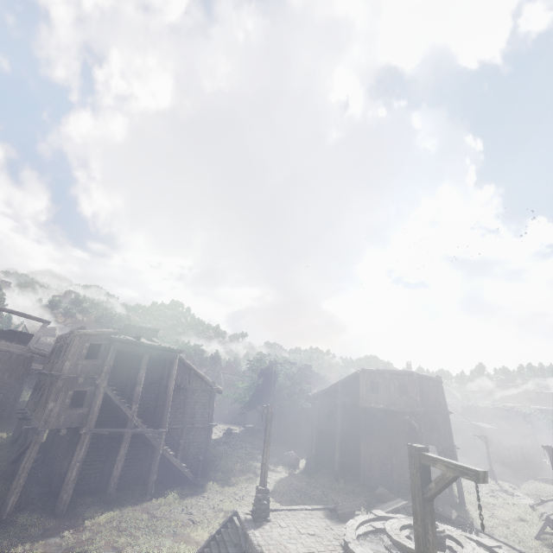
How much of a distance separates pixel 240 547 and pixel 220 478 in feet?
39.9

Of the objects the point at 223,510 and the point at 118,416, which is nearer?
the point at 223,510

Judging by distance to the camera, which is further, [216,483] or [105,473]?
[216,483]

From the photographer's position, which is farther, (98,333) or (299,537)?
(98,333)

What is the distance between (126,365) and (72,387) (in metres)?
4.26

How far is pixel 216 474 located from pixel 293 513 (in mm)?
10997

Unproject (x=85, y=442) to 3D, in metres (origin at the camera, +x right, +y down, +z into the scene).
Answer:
(-11.18, 9.76, 16.22)

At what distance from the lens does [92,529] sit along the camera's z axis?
44.9 feet

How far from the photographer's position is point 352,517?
13672 millimetres

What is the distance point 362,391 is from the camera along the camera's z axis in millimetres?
24891

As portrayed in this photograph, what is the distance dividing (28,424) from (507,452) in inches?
3168

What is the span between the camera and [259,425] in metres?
43.2

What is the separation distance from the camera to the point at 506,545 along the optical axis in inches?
495

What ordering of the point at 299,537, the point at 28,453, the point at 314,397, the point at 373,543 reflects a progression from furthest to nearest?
the point at 314,397
the point at 28,453
the point at 299,537
the point at 373,543

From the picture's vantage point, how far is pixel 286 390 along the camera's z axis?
116ft

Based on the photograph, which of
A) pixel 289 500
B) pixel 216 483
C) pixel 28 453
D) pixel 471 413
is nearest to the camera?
pixel 28 453

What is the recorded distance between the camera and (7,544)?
1205 cm

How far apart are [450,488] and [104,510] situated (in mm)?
28272

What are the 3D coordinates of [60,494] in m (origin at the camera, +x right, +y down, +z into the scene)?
(-11.80, 11.89, 15.07)

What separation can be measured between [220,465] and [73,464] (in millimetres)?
11984

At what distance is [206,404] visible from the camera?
2420 cm

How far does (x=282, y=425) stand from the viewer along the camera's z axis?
40.0 meters

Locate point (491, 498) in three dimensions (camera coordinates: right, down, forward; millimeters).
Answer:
(20737, 21404, 26703)
